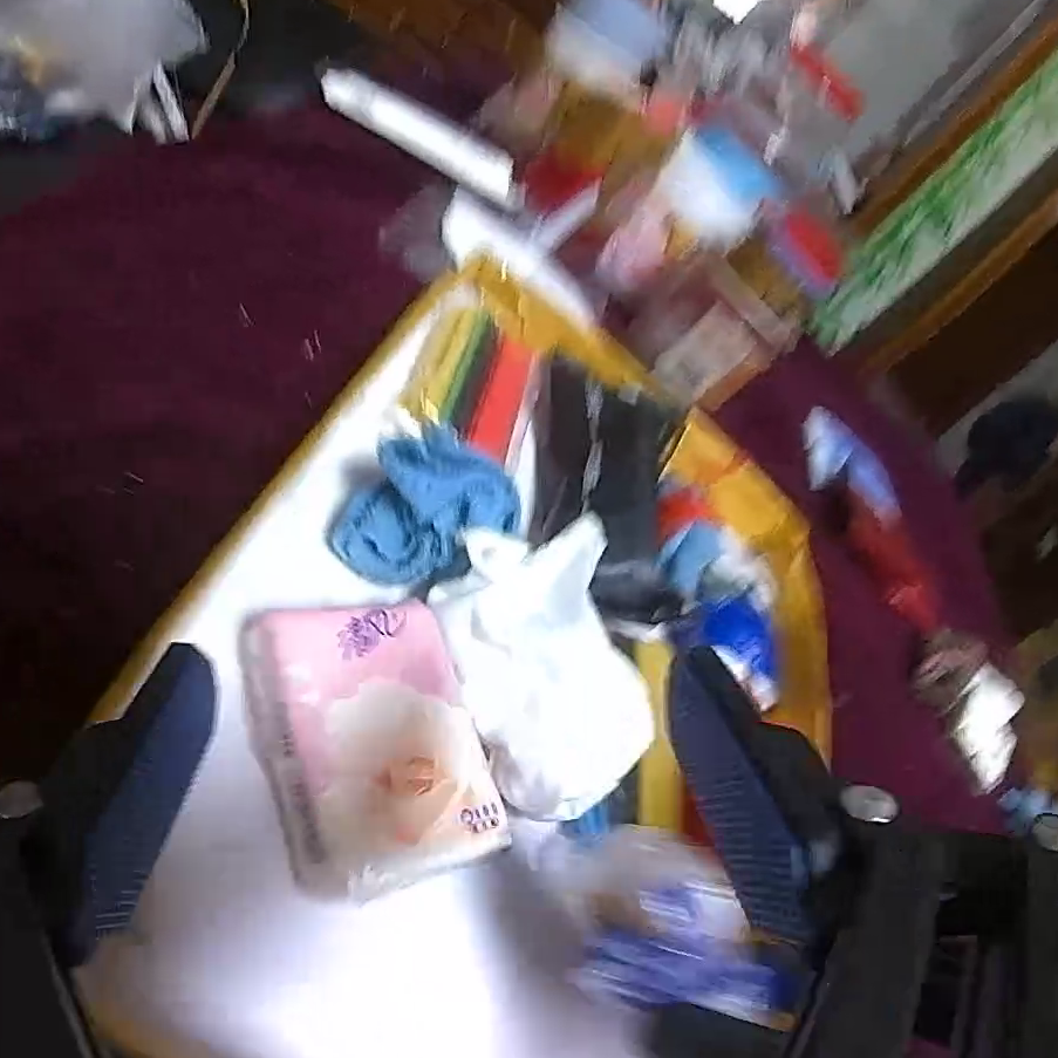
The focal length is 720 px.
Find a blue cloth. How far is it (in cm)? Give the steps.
Position in the image: (396, 532)
Edge pixels: (385, 584), (473, 450)
Apparent size = √((473 − 385)² + (584 − 450)²) = 160 px
Physical size ≈ 5.0 cm
Depth = focal length × physical size / apparent size = 720 × 5.0 / 160 = 22.5 cm
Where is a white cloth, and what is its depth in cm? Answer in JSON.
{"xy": [559, 707], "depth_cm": 20.0}
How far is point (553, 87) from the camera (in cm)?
41.4
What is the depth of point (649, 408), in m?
0.315
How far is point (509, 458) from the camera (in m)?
0.283
